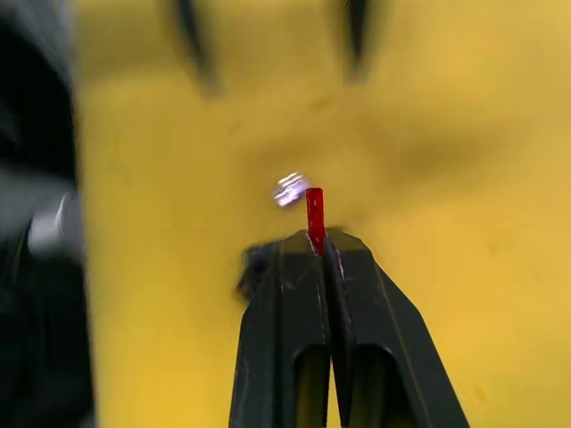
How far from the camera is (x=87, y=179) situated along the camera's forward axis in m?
0.264

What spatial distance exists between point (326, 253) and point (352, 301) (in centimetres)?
1.8

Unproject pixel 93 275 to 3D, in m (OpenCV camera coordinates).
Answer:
(-0.133, 0.044, 0.238)

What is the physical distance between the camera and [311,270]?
0.071 meters

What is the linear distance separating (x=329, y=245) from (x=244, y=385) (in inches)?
1.45

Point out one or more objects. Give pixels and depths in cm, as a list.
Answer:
- red fuse (313, 219): 9.5 cm

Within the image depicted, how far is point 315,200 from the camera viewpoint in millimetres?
97

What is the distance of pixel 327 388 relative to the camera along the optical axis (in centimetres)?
6.3

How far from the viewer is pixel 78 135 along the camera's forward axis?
28.0 cm

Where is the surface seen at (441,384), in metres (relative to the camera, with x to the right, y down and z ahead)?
(0.025, 0.028, 0.056)

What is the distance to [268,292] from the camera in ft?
0.224

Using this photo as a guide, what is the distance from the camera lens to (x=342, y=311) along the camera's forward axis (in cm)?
6.5

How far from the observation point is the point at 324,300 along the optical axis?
0.213 ft
